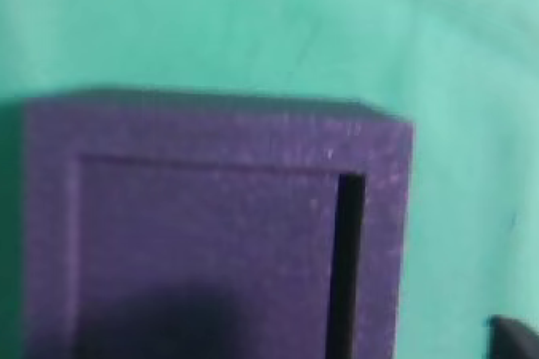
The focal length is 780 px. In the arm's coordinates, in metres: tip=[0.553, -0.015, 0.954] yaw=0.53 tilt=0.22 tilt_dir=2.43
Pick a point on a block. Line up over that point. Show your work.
Block: at (200, 294)
Going straight down, the gripper lands at: (227, 206)
Error right in the picture ~ -0.006 m
Error up in the picture ~ -0.021 m
Picture right, in the arm's axes = (cos(yaw), sin(yaw)) = (cos(0.53), sin(0.53)) = (0.863, 0.506)
Picture up, in the arm's axes = (-sin(yaw), cos(yaw)) = (-0.506, 0.863)
Move = error right * picture right + error up * picture up = -0.006 * (0.863, 0.506) + (-0.021) * (-0.506, 0.863) = (0.005, -0.021) m
Target = tip + move = (0.553, -0.015) + (0.005, -0.021) = (0.558, -0.036) m
Length of the move = sqrt(0.005**2 + (-0.021)**2) = 0.022 m
Lined up to begin with (within 0.02 m)? 0.022 >= 0.02, so no
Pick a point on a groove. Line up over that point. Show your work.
Groove: at (47, 287)
Going straight down, the gripper lands at: (227, 206)
Error right in the picture ~ -0.041 m
Error up in the picture ~ -0.019 m
Picture right, in the arm's axes = (cos(yaw), sin(yaw)) = (cos(0.53), sin(0.53)) = (0.863, 0.506)
Picture up, in the arm's axes = (-sin(yaw), cos(yaw)) = (-0.506, 0.863)
Move = error right * picture right + error up * picture up = -0.041 * (0.863, 0.506) + (-0.019) * (-0.506, 0.863) = (-0.026, -0.037) m
Target = tip + move = (0.553, -0.015) + (-0.026, -0.037) = (0.527, -0.052) m
Length of the move = sqrt((-0.026)**2 + (-0.037)**2) = 0.045 m
Lined up to begin with (within 0.02 m)? 0.045 >= 0.02, so no
